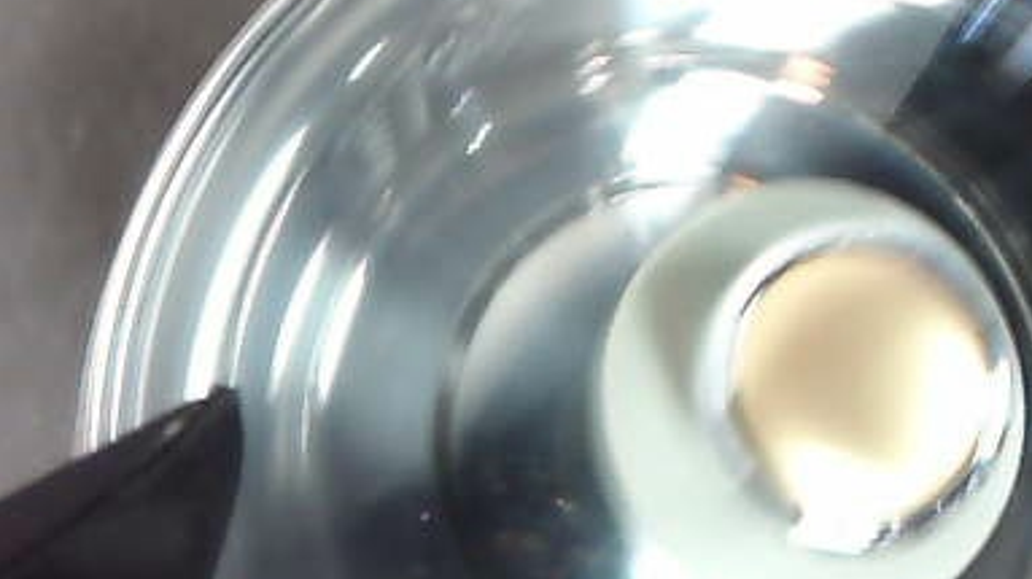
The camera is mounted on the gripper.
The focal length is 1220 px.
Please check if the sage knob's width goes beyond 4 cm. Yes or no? yes
